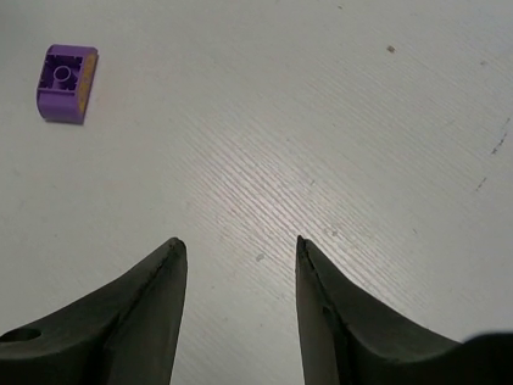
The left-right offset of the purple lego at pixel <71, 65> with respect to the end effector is 6 inches left.
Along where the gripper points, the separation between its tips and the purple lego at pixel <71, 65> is 9 inches.
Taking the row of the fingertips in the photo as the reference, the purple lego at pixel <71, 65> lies above it.
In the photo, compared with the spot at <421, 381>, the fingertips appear higher.
